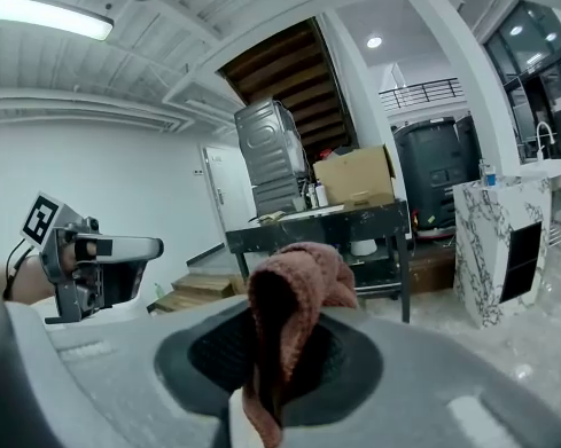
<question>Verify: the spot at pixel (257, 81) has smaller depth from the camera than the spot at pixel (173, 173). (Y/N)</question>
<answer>Y</answer>
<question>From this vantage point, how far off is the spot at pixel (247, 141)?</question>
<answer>approx. 1.68 m</answer>
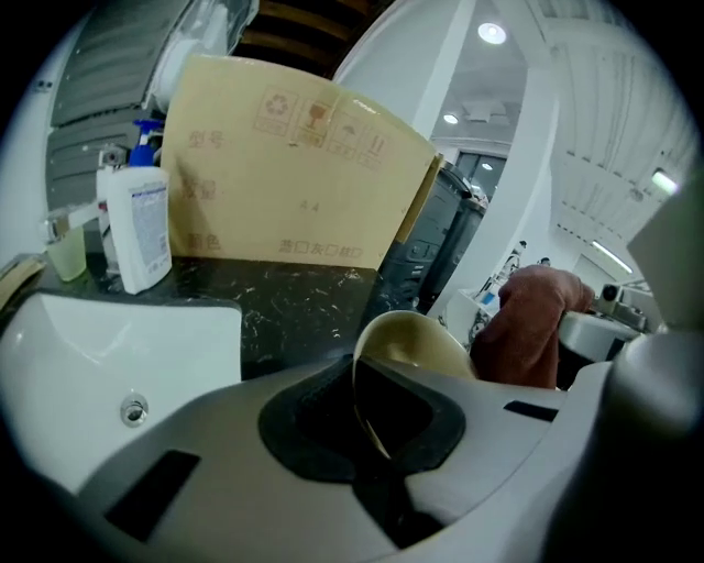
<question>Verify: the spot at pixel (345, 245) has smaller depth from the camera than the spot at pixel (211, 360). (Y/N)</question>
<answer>N</answer>
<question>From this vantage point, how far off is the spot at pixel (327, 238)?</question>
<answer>approx. 0.35 m</answer>
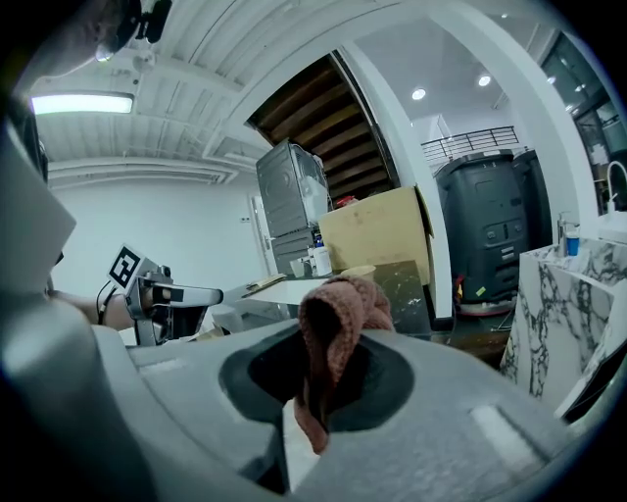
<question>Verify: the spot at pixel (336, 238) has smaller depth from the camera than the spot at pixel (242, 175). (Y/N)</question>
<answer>Y</answer>
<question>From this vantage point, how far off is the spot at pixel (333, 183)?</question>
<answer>approx. 2.42 m</answer>
